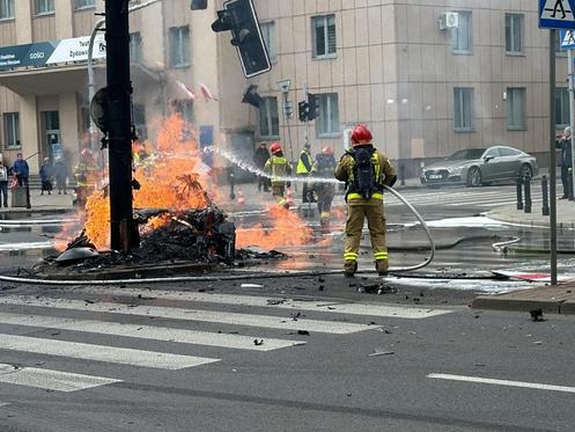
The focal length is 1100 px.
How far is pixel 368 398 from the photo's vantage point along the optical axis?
679 centimetres

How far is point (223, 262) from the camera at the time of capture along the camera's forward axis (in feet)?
47.7

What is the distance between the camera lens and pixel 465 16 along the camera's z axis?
33.3 m

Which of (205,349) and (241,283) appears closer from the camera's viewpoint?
(205,349)

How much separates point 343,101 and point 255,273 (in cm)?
2735

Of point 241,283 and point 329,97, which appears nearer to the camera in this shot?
point 241,283

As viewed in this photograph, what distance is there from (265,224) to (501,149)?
1848 centimetres

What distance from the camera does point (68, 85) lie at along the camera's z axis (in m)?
49.8

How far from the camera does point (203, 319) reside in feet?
33.2

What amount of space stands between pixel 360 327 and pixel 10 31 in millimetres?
47146

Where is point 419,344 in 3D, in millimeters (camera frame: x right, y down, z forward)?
(1013, 987, 8458)

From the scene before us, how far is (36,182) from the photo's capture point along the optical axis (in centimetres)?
5065

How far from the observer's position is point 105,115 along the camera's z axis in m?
14.1

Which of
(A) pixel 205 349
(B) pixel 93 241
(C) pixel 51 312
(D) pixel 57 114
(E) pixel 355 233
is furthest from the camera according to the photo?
(D) pixel 57 114

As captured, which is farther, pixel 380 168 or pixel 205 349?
pixel 380 168

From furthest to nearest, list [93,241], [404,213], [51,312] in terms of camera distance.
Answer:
1. [404,213]
2. [93,241]
3. [51,312]

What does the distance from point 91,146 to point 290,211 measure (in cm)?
1343

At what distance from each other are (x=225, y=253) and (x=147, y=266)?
1.48 m

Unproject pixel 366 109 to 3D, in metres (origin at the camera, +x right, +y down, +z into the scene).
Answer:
(2.76, -3.73, 38.64)

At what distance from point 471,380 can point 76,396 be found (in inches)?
101

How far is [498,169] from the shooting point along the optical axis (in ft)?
126

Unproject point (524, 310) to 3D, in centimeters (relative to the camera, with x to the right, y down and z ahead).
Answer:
(211, 85, 979)

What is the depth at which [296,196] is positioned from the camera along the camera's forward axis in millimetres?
32626
